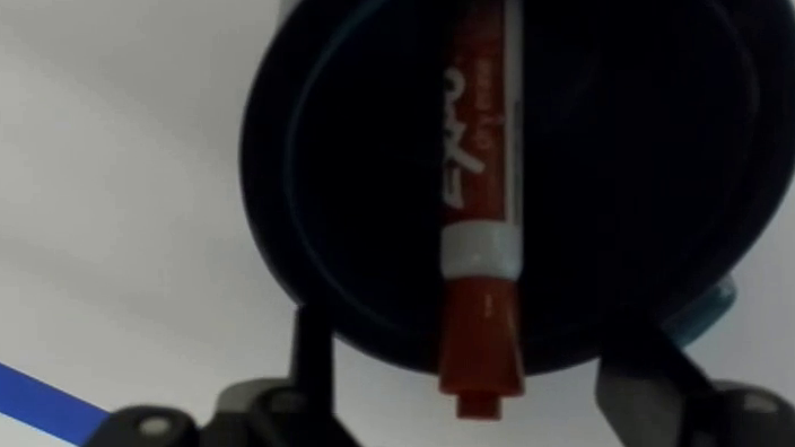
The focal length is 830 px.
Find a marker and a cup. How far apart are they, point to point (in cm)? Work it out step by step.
Marker: at (481, 181), depth ≈ 15.7 cm
Cup: at (779, 96), depth ≈ 14.4 cm
Gap across the image ≈ 5.1 cm
Depth gap = 15.7 - 14.4 = 1.3 cm
Total distance = sqrt(gap across the image^2 + depth gap^2) = sqrt(5.1^2 + 1.3^2) = 5.3 cm
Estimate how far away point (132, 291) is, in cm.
27.9
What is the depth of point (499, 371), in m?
0.150
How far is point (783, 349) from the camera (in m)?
0.290
